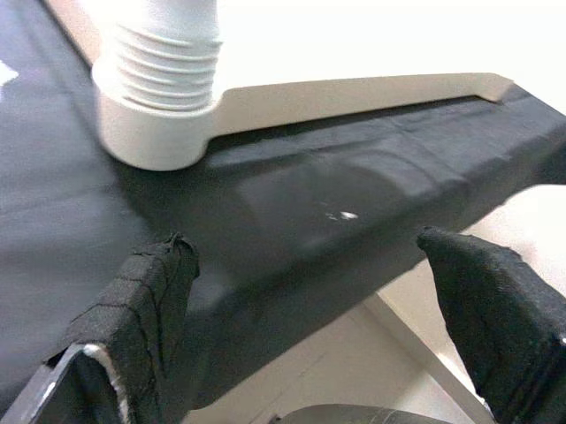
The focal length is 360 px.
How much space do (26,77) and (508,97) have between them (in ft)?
1.79

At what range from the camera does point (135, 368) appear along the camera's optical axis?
6.6 centimetres

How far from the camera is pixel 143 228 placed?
15.2cm

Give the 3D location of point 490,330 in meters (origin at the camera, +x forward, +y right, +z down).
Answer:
(0.073, 0.042, 0.024)

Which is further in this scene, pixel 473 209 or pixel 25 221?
pixel 473 209

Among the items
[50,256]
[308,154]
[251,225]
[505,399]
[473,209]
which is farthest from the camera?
[473,209]

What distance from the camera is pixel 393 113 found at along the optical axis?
1.054 feet

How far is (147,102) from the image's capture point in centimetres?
14.6

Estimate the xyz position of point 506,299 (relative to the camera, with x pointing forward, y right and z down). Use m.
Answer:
(0.069, 0.043, 0.017)

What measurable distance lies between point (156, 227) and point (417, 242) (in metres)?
0.11

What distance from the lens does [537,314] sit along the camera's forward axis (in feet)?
0.20

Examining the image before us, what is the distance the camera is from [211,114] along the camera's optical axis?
169 millimetres

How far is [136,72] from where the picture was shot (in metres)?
0.14

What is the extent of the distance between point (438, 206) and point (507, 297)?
0.21m

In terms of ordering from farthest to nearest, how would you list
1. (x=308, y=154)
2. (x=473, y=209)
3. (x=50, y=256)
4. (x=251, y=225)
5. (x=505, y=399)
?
(x=473, y=209)
(x=308, y=154)
(x=251, y=225)
(x=50, y=256)
(x=505, y=399)

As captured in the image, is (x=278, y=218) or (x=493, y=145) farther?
(x=493, y=145)

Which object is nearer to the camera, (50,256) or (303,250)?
(50,256)

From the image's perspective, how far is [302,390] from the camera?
2.746 feet

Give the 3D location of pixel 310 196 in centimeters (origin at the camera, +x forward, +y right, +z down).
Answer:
(20.3, 1.4, -0.9)

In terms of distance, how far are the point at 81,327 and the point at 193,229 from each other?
9.8 centimetres

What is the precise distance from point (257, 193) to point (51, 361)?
13.9 cm

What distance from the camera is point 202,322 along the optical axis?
0.14 metres

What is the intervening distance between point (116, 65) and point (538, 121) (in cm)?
51.2
